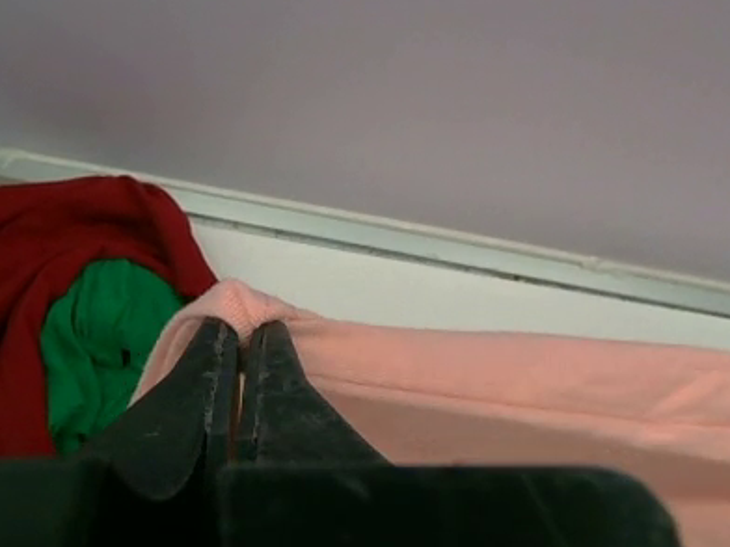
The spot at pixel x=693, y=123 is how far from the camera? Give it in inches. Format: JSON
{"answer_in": 19.8}

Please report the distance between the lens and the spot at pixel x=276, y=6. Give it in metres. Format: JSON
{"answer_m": 0.441}

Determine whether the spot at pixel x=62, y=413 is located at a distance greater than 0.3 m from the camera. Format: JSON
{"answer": true}

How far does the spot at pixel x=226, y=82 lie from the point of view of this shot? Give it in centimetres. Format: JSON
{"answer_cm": 51.4}

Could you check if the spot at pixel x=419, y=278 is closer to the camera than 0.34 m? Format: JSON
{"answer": false}

